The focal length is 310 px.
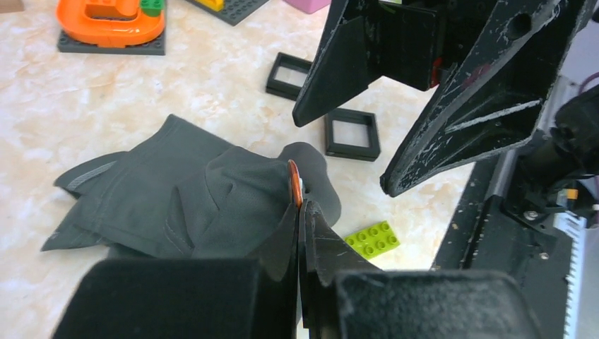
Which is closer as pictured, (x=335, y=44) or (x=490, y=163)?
(x=335, y=44)

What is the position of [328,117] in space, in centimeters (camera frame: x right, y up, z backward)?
(3.2, 7.0, -41.0)

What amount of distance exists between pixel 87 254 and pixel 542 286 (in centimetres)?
49.1

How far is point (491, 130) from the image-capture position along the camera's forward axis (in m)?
0.15

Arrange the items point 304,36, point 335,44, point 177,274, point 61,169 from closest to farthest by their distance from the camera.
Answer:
point 177,274 < point 335,44 < point 61,169 < point 304,36

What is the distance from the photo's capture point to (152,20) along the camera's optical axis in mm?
431

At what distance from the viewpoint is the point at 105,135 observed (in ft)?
1.15

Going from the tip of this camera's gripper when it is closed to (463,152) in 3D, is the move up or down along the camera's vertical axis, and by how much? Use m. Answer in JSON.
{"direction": "up", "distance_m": 0.028}

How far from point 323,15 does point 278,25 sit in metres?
0.10

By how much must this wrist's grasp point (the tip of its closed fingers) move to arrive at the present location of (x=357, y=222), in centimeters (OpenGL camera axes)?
(6.2, -4.2, -20.8)

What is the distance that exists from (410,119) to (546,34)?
352 mm

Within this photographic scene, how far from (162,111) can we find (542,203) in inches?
20.32

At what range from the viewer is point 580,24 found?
114 mm

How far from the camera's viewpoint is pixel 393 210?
376 millimetres

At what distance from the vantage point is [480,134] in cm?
15.4

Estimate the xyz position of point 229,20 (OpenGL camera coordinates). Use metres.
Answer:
(-0.120, 0.240, -0.490)

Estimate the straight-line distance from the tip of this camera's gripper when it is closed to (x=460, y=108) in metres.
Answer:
0.08

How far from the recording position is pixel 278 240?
9.8 cm

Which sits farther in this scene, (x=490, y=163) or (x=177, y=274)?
(x=490, y=163)

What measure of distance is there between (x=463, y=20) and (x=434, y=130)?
7.0cm

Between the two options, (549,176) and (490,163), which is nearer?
(549,176)

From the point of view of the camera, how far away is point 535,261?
370 mm

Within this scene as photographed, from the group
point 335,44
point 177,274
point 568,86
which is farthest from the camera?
point 568,86

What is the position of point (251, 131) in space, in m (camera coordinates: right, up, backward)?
(-0.068, 0.049, -0.393)

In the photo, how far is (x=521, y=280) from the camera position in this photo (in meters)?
0.35

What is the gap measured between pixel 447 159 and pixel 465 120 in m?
0.02

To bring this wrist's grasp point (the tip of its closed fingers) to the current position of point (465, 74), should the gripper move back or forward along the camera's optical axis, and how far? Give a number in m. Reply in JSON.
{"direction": "back", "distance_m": 0.028}
